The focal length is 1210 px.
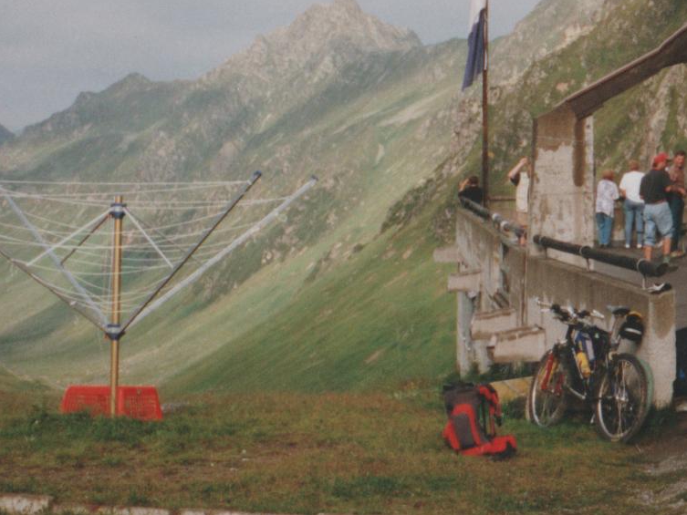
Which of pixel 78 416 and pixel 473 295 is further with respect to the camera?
pixel 473 295

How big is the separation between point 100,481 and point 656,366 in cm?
597

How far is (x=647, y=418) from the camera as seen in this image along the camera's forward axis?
493 inches

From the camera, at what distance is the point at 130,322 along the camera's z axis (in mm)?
19183

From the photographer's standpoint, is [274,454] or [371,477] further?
[274,454]

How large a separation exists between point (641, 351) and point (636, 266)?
1.01 metres

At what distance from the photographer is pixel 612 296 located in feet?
45.9

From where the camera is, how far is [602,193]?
26349mm

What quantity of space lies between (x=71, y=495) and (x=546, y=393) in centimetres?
561

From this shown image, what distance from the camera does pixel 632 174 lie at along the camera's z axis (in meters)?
23.6

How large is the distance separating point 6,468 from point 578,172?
9316 millimetres

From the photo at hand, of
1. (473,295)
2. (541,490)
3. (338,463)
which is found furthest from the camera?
(473,295)

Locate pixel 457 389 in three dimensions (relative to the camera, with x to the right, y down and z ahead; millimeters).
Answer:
(1262, 1457, 13357)

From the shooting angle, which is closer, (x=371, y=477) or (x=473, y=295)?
(x=371, y=477)

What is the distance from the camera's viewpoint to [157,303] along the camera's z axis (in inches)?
825

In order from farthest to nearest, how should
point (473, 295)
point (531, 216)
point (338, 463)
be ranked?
point (473, 295) → point (531, 216) → point (338, 463)

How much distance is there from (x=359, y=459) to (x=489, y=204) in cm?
1908

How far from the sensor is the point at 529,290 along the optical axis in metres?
19.1

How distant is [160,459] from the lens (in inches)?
547

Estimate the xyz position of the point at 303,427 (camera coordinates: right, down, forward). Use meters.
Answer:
(-0.52, 2.22, 15.90)

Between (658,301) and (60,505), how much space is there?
248 inches

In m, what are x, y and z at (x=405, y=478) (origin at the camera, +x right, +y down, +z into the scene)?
(0.59, 2.07, 11.44)

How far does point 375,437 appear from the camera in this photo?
14.3 m
